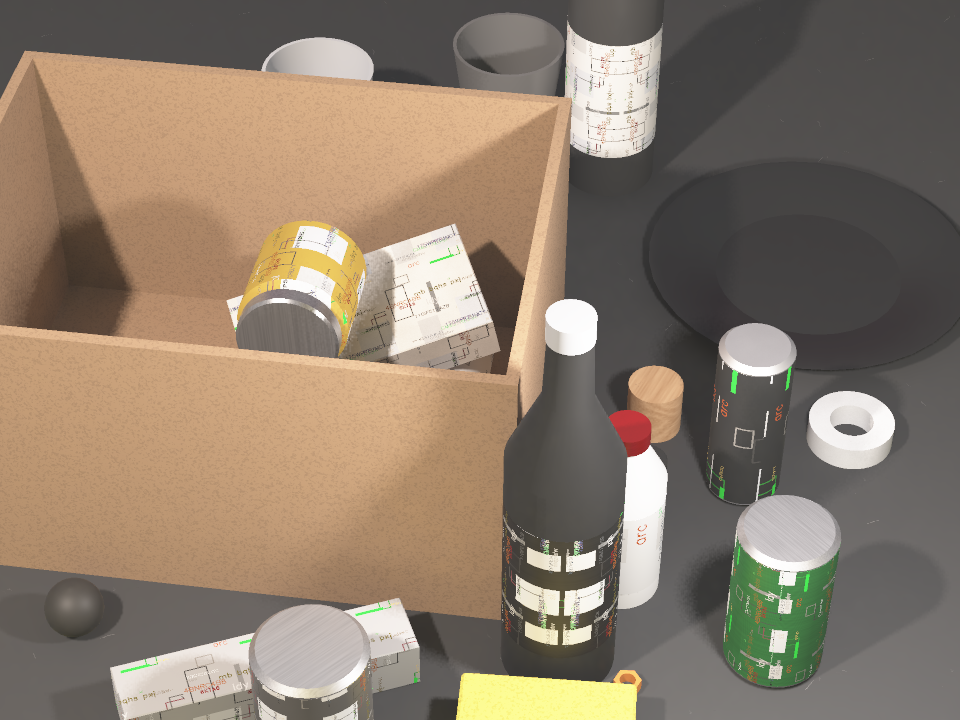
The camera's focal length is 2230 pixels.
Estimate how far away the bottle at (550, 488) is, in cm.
136.4
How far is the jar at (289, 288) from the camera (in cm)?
150.7
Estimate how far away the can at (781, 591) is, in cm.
142.1
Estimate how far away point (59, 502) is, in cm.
149.7
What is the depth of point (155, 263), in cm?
173.4
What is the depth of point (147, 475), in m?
1.466
